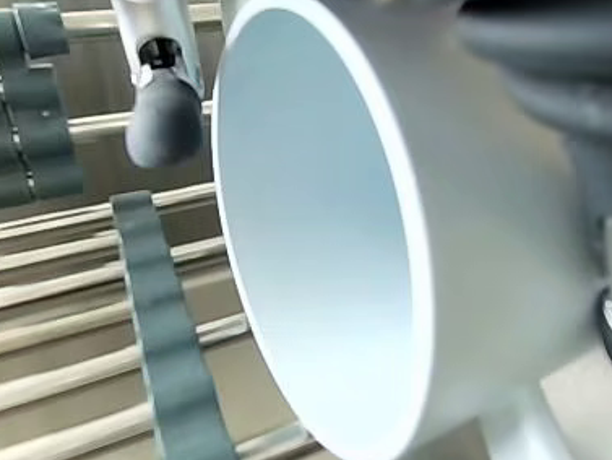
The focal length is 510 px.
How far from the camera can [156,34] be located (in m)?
0.126

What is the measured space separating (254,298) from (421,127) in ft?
0.251

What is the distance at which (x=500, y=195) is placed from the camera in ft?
0.243

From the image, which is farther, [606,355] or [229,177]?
[229,177]

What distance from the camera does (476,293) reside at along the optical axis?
0.074 meters

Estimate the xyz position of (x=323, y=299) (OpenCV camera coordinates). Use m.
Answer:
(0.005, 0.018, 0.135)

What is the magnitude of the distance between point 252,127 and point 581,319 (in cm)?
8.8

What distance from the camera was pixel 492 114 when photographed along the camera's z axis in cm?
7.5

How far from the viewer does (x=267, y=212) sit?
0.464ft

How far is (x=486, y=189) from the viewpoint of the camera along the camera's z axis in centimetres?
7.3

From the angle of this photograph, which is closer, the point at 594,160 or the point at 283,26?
the point at 594,160

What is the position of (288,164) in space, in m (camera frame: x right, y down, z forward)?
(-0.005, -0.019, 0.138)

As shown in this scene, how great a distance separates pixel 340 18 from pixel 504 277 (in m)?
0.047

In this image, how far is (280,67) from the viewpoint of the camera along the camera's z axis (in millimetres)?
117

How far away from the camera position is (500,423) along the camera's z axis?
0.298 ft

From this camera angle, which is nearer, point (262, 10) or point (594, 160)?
point (594, 160)

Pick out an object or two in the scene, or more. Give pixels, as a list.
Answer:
- rack (46, 324)
- white mug (349, 251)

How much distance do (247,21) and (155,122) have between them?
3.2 centimetres
